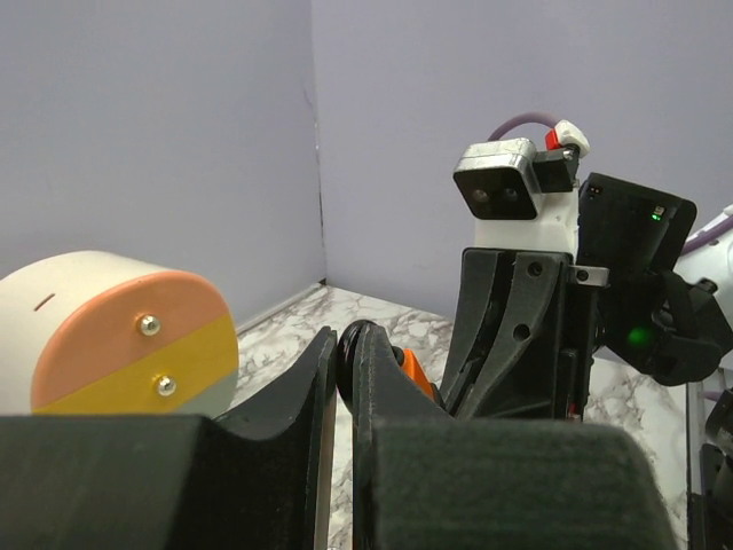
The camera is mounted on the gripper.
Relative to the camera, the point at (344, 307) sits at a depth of 94.2 cm.
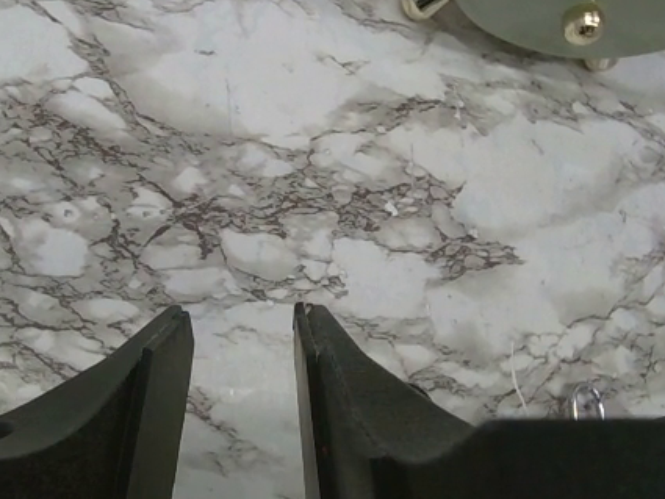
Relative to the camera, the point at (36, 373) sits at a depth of 23.1 cm.
